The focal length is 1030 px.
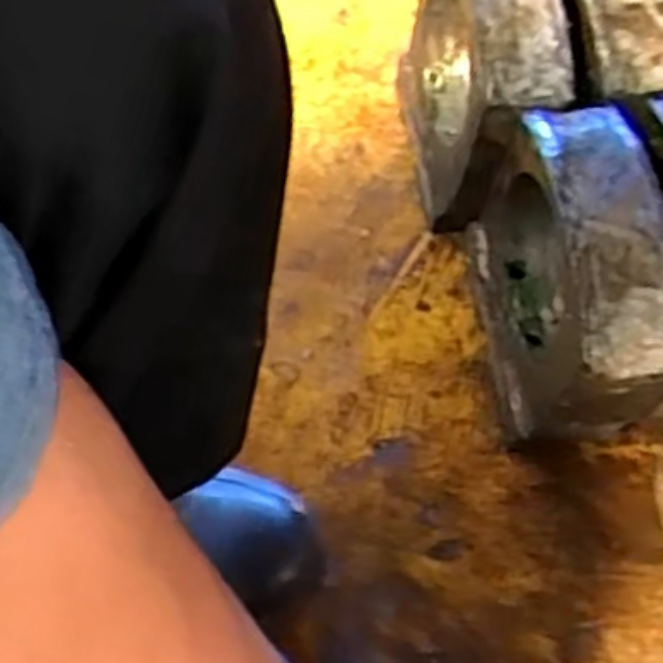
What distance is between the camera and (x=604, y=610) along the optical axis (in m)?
0.679

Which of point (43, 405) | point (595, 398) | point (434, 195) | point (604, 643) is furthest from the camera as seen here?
point (434, 195)

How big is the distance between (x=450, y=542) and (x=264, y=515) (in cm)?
13.2

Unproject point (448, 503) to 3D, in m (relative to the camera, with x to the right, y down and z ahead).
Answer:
(0.078, 0.115, 0.704)

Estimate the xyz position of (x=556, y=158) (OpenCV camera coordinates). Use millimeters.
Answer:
(129, -100, 597)

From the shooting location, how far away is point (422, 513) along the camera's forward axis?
2.298ft

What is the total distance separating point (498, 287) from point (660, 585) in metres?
0.218

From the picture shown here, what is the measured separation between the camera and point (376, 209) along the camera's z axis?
778 millimetres

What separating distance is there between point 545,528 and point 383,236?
0.238 m

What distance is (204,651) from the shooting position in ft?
1.113

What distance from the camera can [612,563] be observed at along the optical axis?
0.692 m

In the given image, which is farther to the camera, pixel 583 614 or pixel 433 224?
pixel 433 224

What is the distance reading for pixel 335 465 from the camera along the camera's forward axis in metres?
0.710

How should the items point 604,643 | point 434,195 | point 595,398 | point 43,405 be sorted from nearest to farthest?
point 43,405, point 595,398, point 604,643, point 434,195

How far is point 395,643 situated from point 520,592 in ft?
0.290

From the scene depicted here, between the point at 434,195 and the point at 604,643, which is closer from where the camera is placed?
the point at 604,643

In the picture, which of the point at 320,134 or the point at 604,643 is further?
the point at 320,134

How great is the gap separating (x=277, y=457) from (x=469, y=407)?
5.45 inches

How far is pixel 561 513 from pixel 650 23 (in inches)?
12.62

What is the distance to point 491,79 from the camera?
0.626m

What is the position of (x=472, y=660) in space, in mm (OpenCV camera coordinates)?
(87, 205, 664)

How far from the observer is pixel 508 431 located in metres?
0.722

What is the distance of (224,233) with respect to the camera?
0.361m
